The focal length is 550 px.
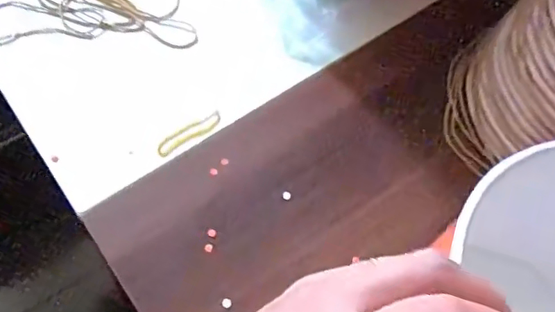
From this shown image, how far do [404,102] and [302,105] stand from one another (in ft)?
0.262

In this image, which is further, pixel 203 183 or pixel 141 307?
pixel 203 183

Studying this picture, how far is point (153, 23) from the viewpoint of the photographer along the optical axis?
1.417 feet

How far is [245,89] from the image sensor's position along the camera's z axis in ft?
1.386

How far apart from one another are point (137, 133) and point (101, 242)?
82 mm

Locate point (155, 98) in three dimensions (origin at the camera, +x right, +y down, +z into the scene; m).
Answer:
(-0.092, -0.043, 0.402)

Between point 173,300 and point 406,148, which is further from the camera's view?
point 406,148

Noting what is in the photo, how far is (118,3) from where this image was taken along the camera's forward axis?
43.2 cm

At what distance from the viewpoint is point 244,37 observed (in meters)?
0.446

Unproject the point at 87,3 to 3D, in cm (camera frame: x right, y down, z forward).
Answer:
(-15.8, -12.6, 42.9)

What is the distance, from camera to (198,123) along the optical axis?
1.317ft

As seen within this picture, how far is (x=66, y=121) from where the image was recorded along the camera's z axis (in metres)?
0.379

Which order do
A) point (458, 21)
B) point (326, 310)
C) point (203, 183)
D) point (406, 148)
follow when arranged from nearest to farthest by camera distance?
point (326, 310)
point (203, 183)
point (406, 148)
point (458, 21)

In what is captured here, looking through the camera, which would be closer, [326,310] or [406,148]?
[326,310]

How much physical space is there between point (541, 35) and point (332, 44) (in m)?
0.149

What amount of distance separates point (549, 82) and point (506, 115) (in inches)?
1.62

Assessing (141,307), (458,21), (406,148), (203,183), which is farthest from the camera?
(458,21)

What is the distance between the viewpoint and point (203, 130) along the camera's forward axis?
40.0 centimetres

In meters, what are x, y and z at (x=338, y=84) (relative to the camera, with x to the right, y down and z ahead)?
(0.047, -0.056, 0.436)

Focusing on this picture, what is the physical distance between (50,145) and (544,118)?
33.2 centimetres

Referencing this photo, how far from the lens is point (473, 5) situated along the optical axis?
0.494m

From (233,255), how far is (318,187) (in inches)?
3.09

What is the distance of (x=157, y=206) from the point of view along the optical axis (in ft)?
1.199
